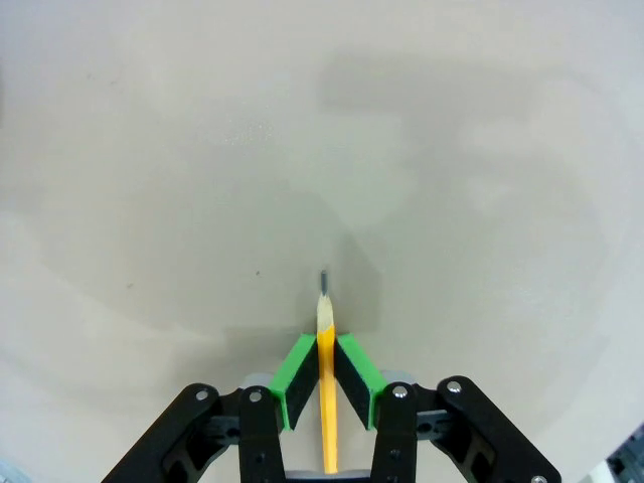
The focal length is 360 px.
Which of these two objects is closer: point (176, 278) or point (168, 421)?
point (168, 421)

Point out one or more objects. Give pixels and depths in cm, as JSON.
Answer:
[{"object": "yellow-orange wooden pencil", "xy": [325, 386], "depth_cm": 15.9}]

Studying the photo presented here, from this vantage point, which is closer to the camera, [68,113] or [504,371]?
[68,113]

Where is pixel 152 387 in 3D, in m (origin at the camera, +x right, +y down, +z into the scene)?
(-0.091, 0.073, 0.172)

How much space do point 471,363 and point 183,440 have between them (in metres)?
0.133

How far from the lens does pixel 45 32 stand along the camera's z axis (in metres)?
0.104

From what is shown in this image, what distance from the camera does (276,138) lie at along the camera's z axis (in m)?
0.124

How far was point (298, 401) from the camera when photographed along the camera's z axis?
0.124 metres

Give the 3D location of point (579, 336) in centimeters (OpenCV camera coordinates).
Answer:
(13.7, 4.5, 15.7)

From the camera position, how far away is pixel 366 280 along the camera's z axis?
14.5 centimetres

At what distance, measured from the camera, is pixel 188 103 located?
119 millimetres

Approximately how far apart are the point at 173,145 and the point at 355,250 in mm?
80

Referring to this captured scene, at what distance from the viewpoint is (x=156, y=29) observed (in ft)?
0.354

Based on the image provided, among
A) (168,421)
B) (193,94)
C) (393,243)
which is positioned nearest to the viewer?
(168,421)

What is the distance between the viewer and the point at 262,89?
0.386 ft

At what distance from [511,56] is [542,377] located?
16.1cm

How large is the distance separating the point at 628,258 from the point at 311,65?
17.5 centimetres

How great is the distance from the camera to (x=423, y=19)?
0.106 meters
